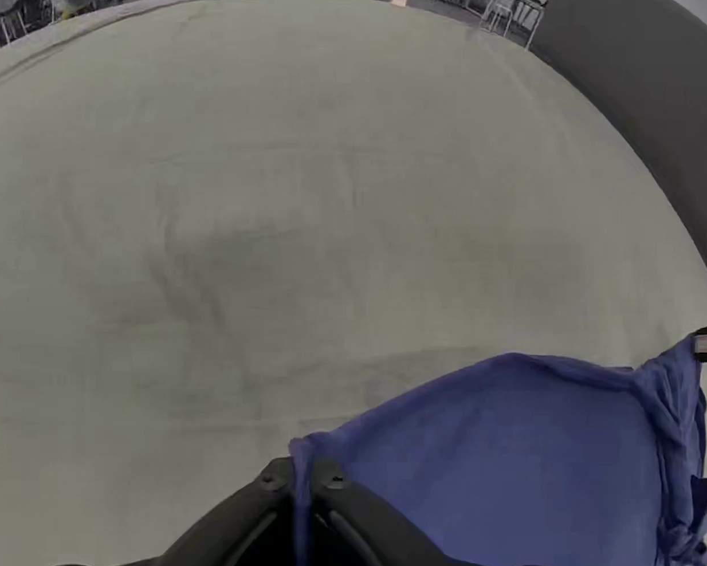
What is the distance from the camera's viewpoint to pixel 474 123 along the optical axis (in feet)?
1.242

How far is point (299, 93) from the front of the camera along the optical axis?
1.055 feet

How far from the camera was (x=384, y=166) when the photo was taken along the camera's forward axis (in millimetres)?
283

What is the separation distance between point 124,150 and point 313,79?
0.230 m

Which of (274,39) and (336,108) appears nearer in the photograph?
(336,108)

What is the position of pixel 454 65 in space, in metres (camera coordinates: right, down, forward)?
(0.196, -0.394, 0.501)

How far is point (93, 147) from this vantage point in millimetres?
227

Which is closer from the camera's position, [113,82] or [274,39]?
[113,82]

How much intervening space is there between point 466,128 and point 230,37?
0.374m

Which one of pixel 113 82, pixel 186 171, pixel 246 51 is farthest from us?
pixel 246 51

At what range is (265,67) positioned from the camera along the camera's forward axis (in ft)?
1.134

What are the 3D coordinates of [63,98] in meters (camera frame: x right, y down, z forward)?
(-0.352, -0.256, 0.260)

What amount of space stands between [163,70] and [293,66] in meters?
0.167

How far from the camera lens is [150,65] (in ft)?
1.050

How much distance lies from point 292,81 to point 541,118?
43.2 cm

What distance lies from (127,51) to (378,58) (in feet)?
1.273

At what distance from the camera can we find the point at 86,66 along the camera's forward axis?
309 millimetres

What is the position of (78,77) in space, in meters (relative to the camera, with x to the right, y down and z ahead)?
(-0.370, -0.317, 0.292)

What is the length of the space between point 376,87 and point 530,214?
23.4 centimetres

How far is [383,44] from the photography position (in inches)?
18.79

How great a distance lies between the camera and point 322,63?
14.94 inches

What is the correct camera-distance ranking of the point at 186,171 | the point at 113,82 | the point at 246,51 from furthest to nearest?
1. the point at 246,51
2. the point at 113,82
3. the point at 186,171
